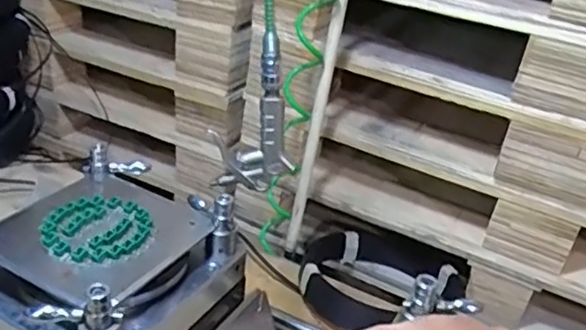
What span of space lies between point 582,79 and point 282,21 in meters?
0.445

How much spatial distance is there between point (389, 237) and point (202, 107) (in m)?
0.427

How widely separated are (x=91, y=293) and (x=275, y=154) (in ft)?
0.835

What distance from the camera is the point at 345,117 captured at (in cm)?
101.0

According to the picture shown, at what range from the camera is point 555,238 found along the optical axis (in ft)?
2.881

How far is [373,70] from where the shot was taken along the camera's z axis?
890mm

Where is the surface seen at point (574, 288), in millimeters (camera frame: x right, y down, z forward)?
(416, 183, 878)

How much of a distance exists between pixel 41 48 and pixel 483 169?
89.6 cm

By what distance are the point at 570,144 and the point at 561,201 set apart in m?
0.090

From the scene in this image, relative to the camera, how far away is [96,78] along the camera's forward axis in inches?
55.66

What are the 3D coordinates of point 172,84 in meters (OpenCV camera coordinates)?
(-0.244, -0.164, 1.205)

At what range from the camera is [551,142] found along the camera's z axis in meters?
0.833

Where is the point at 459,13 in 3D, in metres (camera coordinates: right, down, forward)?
(0.240, -0.219, 0.856)

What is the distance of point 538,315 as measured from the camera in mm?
1035

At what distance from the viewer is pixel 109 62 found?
1.211 m

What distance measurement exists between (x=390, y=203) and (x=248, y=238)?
0.255 metres

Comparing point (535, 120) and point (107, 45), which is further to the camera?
point (107, 45)

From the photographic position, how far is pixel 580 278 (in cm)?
87.9

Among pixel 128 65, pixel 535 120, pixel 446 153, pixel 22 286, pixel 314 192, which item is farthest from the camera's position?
pixel 128 65

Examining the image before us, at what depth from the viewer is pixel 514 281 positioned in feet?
3.044

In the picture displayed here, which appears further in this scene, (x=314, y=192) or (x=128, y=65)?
(x=128, y=65)

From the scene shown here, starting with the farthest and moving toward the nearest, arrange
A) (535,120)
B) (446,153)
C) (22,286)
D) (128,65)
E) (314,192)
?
1. (128,65)
2. (314,192)
3. (446,153)
4. (535,120)
5. (22,286)
